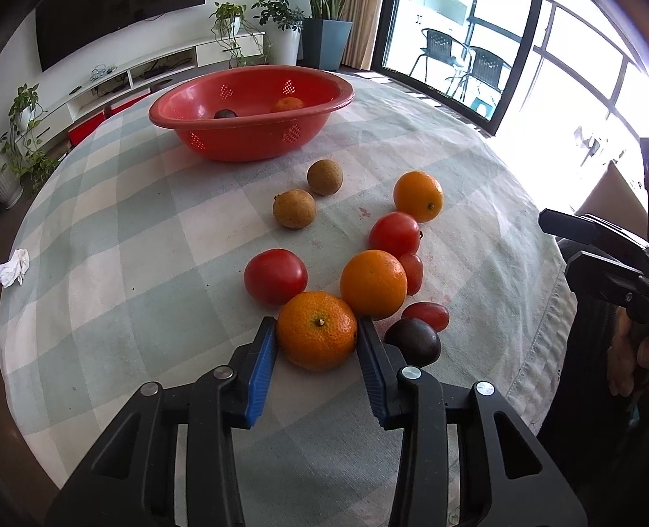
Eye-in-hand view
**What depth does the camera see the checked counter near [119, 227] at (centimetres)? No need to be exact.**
15

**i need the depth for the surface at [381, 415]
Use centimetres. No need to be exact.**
7

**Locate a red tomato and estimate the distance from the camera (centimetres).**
[276, 277], 12 cm

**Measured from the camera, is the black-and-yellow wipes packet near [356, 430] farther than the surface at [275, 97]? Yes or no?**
can't see any black-and-yellow wipes packet

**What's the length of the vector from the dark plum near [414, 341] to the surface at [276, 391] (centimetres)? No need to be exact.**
7

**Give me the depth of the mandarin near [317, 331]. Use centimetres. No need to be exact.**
10

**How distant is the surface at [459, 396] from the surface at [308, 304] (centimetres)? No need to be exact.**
7

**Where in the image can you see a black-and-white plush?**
not in view

